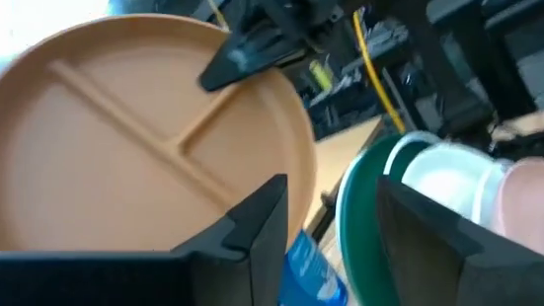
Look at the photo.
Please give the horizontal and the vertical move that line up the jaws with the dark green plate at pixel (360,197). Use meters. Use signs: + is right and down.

(+0.055, +0.126)

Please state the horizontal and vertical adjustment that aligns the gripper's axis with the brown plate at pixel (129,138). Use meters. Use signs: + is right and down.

(-0.125, +0.023)

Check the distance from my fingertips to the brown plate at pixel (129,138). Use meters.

0.164

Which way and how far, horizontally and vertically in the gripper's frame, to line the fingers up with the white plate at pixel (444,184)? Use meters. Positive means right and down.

(+0.151, +0.120)

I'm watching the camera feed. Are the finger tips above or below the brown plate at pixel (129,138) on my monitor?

below

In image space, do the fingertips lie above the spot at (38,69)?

no

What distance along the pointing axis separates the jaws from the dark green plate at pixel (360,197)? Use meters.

0.199

